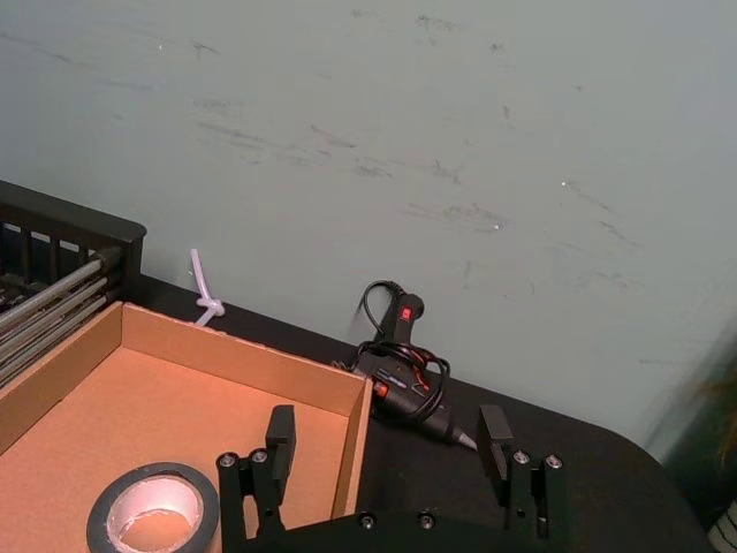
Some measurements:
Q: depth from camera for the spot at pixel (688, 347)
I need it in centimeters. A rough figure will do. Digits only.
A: 41
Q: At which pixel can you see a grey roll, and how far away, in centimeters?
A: (153, 524), 24 centimetres
